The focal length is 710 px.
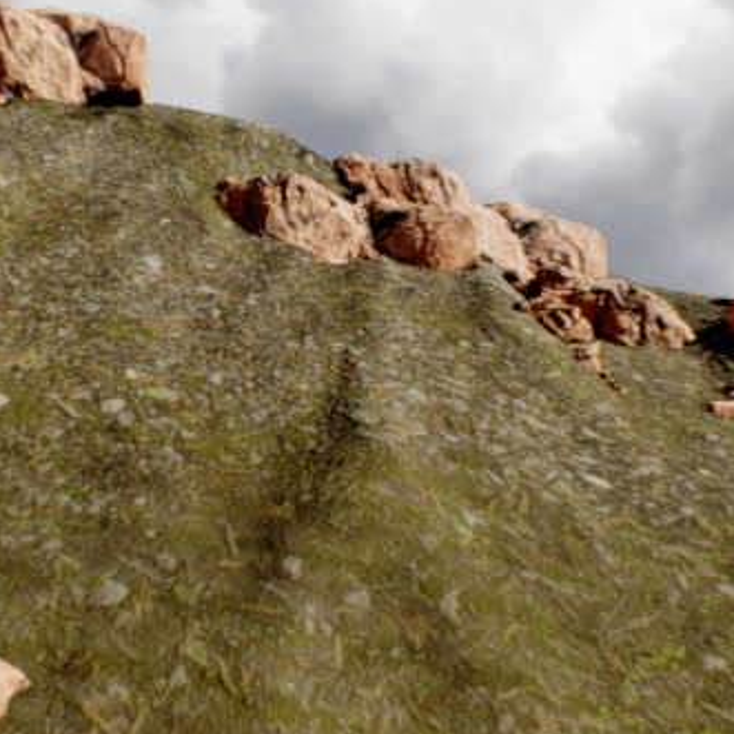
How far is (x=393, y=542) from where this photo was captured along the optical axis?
29.1m

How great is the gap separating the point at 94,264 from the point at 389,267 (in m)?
24.3

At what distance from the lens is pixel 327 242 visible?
203ft

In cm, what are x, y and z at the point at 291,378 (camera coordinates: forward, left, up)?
(4111, 454, -47)

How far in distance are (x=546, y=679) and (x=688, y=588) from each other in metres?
9.45

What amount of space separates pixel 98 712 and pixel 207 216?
4774cm

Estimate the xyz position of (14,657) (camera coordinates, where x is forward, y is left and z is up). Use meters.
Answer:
(22.16, 11.17, -9.05)

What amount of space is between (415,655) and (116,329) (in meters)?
27.2

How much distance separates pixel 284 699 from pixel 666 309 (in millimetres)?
49145

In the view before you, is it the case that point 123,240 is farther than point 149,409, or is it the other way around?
point 123,240

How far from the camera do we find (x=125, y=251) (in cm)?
5103

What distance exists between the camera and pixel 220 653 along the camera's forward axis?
23.1 metres

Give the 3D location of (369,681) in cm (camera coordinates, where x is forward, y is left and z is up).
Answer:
(2362, 12, -971)

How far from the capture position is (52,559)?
2621 centimetres

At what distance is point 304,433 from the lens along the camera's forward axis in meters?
35.9

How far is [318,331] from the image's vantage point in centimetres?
4658

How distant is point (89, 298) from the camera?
146 feet

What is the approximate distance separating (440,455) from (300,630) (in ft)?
43.2

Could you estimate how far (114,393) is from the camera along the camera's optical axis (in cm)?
3693

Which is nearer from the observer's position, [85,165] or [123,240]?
[123,240]

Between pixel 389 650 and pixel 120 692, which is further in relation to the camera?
pixel 389 650

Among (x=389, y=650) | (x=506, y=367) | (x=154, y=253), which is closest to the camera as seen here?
(x=389, y=650)

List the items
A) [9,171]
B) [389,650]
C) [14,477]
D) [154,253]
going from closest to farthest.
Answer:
[389,650] < [14,477] < [154,253] < [9,171]
